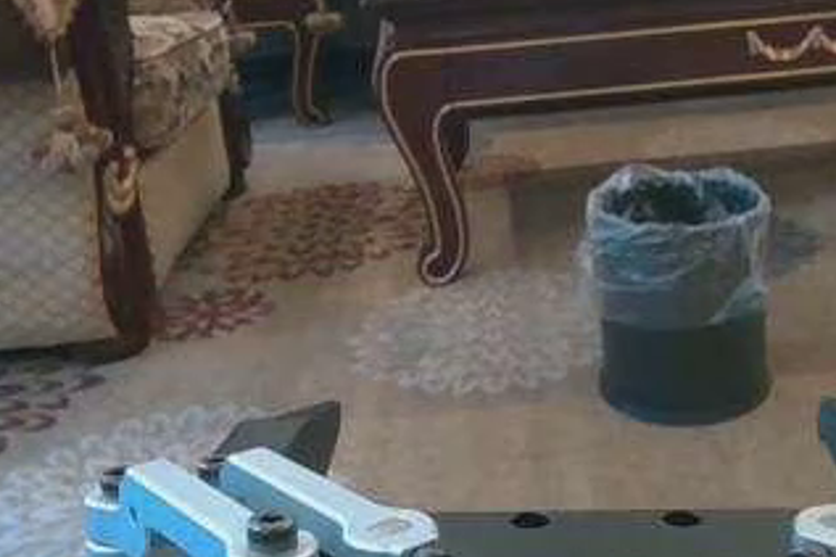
Q: Ignore everything else; how wide is the folded-over plastic liner seen at (673, 241)? Tell me briefly.
A: Looks like 0.22 m.
Q: What's the range from the camera to the folded-over plastic liner seen at (673, 241)? Answer in a sentence.
A: The camera is 1.23 m from the folded-over plastic liner seen at (673, 241).
